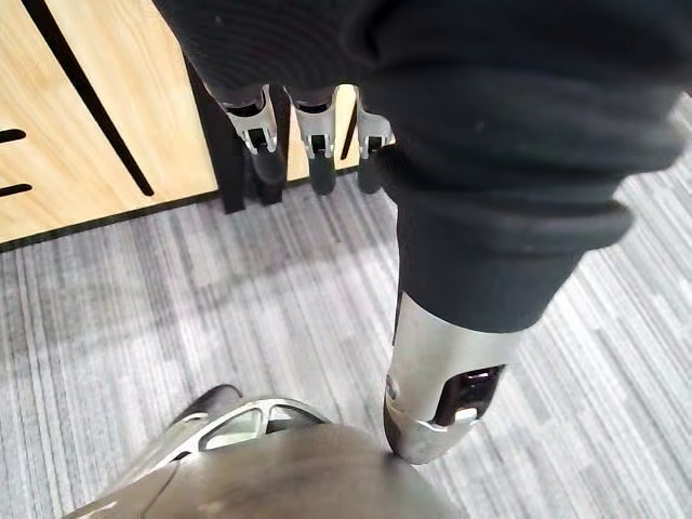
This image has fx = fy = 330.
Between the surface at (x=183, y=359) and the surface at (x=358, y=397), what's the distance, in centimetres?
32.1
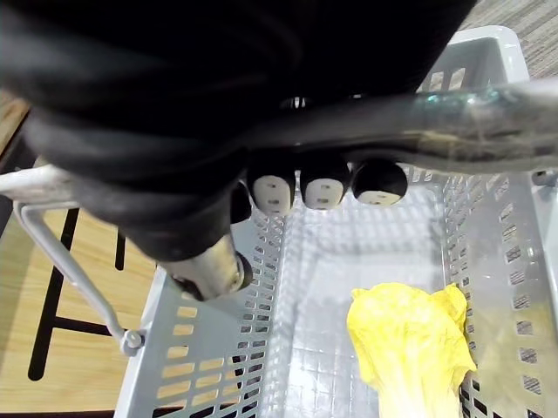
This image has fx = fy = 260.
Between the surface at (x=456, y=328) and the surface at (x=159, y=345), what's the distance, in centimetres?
24.4
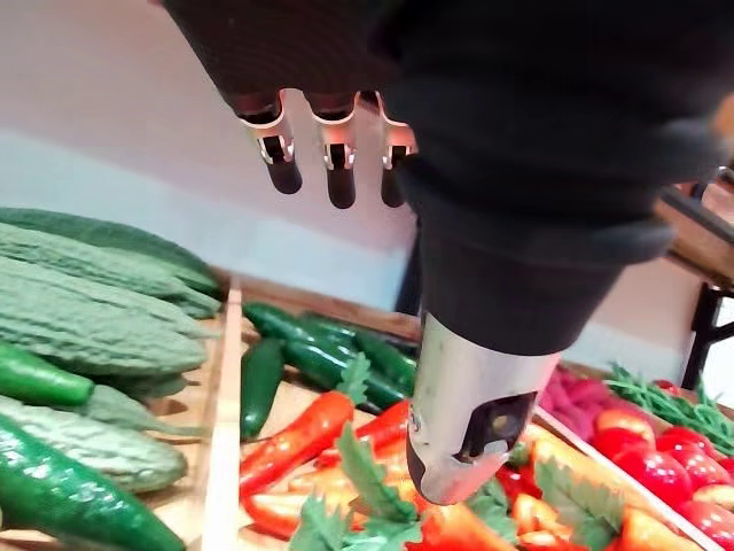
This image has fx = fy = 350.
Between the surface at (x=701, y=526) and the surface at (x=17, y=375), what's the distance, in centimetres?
45.6
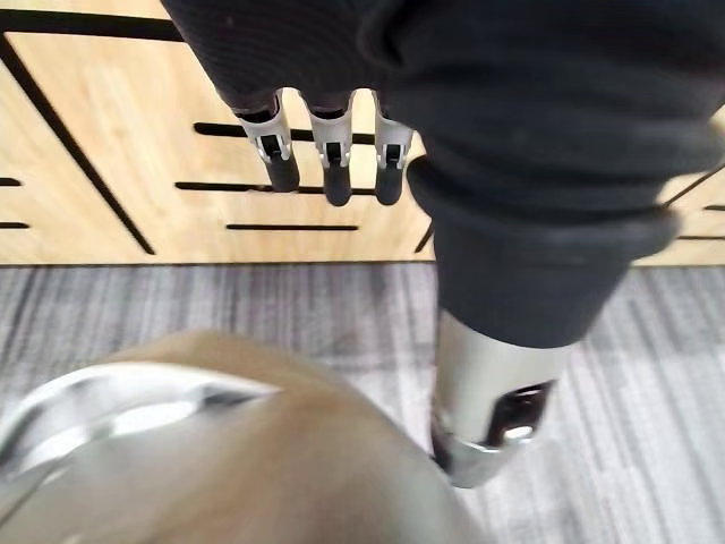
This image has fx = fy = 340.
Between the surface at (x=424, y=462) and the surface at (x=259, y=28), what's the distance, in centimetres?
17.3
